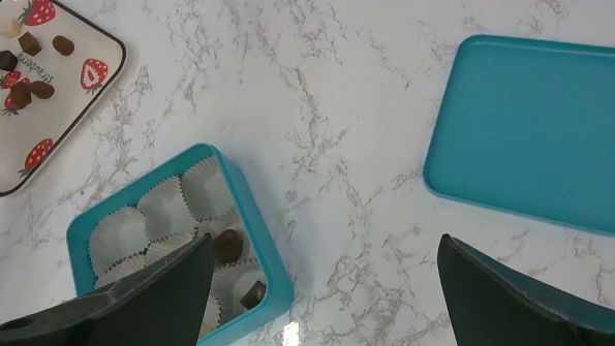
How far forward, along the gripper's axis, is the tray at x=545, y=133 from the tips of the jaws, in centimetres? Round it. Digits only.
21
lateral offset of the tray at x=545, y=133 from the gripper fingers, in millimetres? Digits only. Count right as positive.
209
